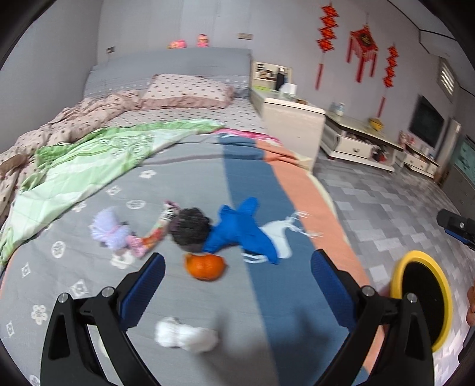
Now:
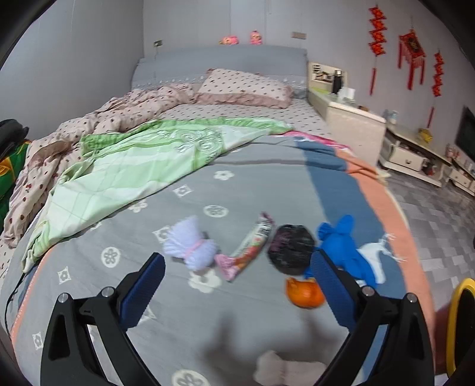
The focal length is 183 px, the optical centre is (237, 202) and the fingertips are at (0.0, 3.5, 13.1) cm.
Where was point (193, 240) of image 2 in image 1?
[111, 225]
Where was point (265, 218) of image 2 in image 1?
[170, 205]
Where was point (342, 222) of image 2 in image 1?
[245, 204]
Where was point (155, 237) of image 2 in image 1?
[89, 229]
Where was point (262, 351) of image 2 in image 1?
[162, 317]
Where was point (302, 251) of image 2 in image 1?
[193, 228]
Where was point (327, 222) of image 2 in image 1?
[228, 204]
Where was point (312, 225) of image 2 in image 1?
[213, 208]
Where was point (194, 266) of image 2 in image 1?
[112, 247]
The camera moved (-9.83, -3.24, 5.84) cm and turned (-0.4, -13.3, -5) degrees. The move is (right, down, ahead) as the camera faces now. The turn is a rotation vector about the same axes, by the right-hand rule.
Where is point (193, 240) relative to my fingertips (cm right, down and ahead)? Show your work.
In image 1: (111, 225)
Lens distortion: too large to triangulate
Depth by eye: about 25.8 cm
Right of the camera: about -6.5 cm
Down from the camera: about 5.5 cm
Offset = (right, down, depth) - fingertips = (-6.5, 5.5, 25.8) - (0.0, 3.5, 13.1) = (-6.5, 2.0, 12.7) cm
Between the fingers? no
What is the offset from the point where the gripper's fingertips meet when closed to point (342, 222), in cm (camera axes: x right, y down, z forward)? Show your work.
In image 1: (245, 204)
Lens distortion: too large to triangulate
Depth by eye: about 30.9 cm
Right of the camera: about 20.1 cm
Down from the camera: about 3.9 cm
Offset = (right, down, depth) - fingertips = (20.1, 3.9, 30.9) - (0.0, 3.5, 13.1) = (20.1, 0.4, 17.8) cm
Between the fingers? no
